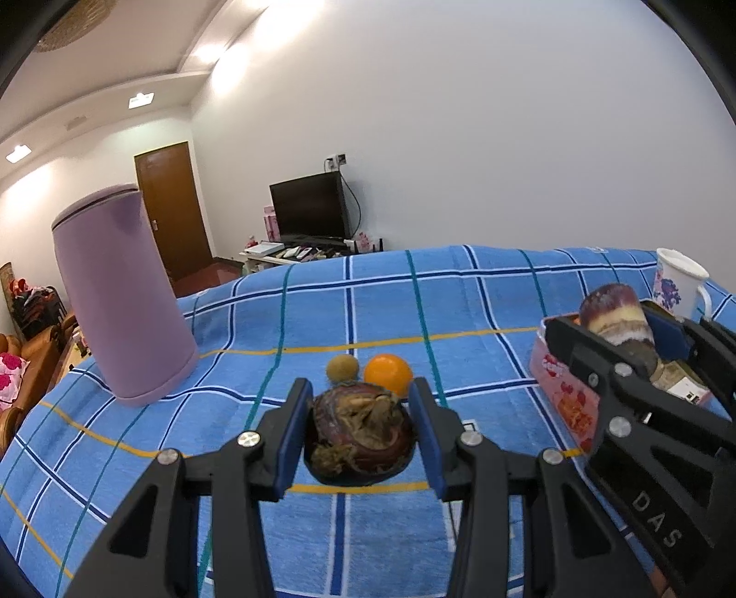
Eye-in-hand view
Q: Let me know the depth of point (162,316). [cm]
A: 25.3 cm.
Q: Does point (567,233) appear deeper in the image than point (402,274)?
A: Yep.
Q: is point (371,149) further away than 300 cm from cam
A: Nope.
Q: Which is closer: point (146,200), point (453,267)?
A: Point (453,267).
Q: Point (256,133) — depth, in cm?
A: 207.6 cm.
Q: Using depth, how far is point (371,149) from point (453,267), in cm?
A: 145.4 cm.
